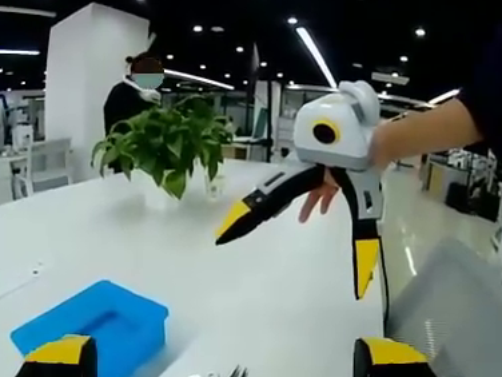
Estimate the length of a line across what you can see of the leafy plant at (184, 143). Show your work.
True span ≈ 32.0 cm
Endpoints: (124, 172), (226, 124)
Apparent span = sqrt((226 - 124)^2 + (172 - 124)^2) = 113 px
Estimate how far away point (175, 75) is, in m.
5.039
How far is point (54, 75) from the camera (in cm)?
286.7
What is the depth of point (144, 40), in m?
3.246
